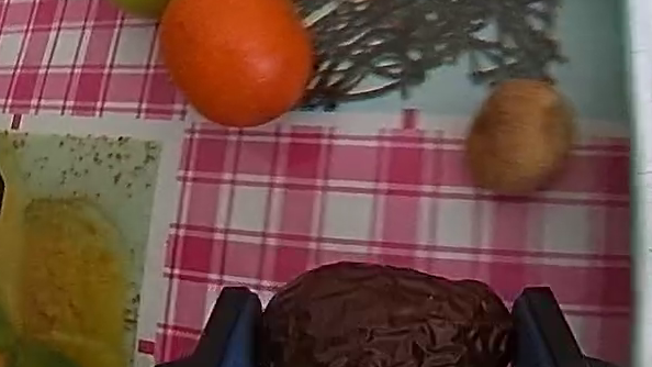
Q: Moving your eyes upward from the bottom of the picture, which do you hit first: the brown kiwi-like fruit seen at column 519, row 134 or the wrinkled dark brown date? Format: JSON
A: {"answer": "the wrinkled dark brown date"}
Q: If this photo were mirrored by mistake, on which side of the wrinkled dark brown date would the brown kiwi-like fruit seen at column 519, row 134 appear, left or right? Format: JSON
A: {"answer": "left"}
Q: If a robot correctly reported which side of the wrinkled dark brown date the brown kiwi-like fruit seen at column 519, row 134 is on, what did it report, left or right? Format: JSON
A: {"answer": "right"}
